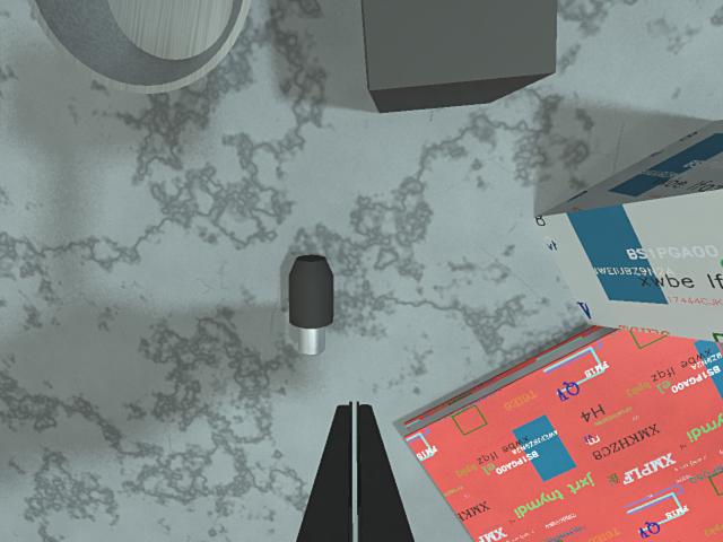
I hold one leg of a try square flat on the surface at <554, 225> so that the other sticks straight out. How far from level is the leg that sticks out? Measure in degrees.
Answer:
28
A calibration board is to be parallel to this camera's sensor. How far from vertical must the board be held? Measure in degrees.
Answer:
75
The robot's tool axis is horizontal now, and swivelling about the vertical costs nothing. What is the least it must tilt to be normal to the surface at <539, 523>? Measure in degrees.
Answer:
90
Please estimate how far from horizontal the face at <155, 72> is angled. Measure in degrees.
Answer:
63
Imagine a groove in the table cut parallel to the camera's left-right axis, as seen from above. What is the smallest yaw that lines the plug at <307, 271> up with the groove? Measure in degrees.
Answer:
89
